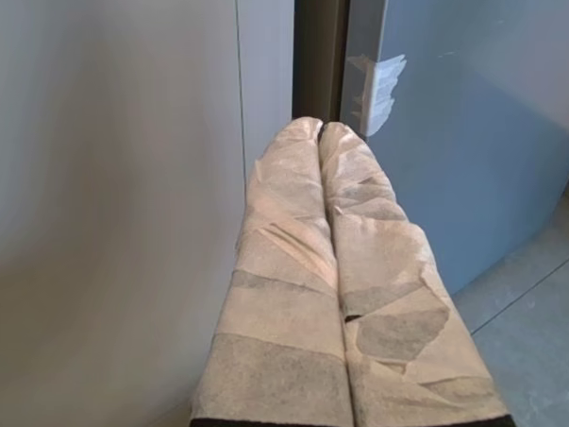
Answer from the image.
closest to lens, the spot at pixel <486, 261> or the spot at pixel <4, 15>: the spot at pixel <4, 15>
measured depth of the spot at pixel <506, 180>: 102 cm
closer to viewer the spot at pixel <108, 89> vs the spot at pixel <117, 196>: the spot at pixel <108, 89>
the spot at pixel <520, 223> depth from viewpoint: 121 cm
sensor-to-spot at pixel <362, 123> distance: 66 cm
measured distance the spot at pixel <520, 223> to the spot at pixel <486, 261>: 10 cm
